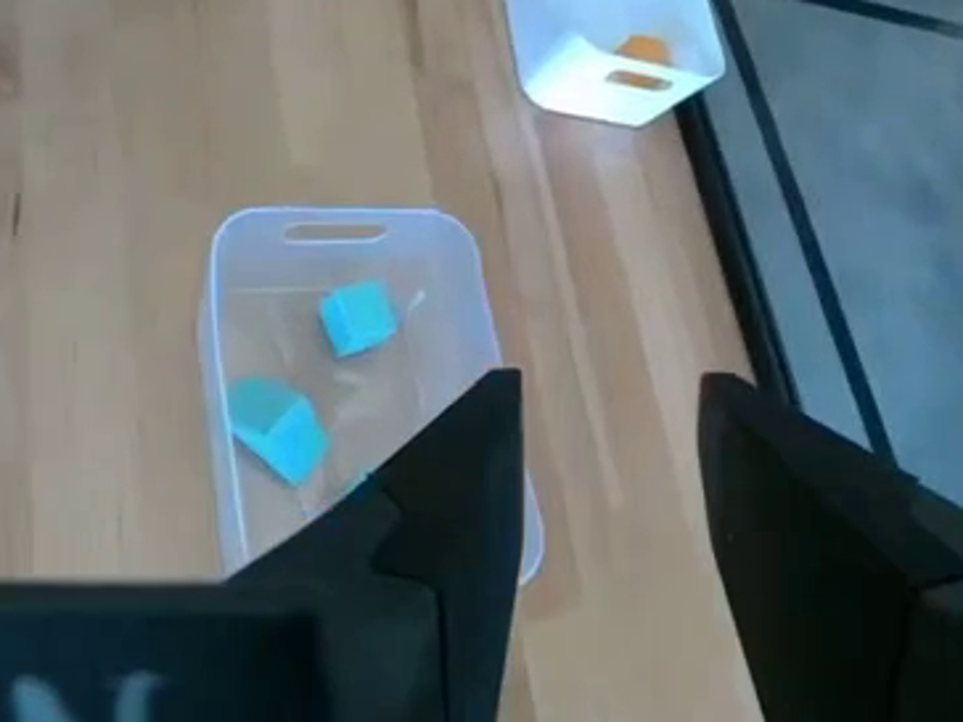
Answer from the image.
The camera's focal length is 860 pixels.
Q1. From end to end, how long is the block located at x=273, y=424? Reply in plain English.
A1. The longest visible dimension of the block located at x=273, y=424 is 0.061 metres.

Q2. The block located at x=273, y=424: how wide? Reply in plain English.
A2. The block located at x=273, y=424 is approximately 0.036 metres in width.

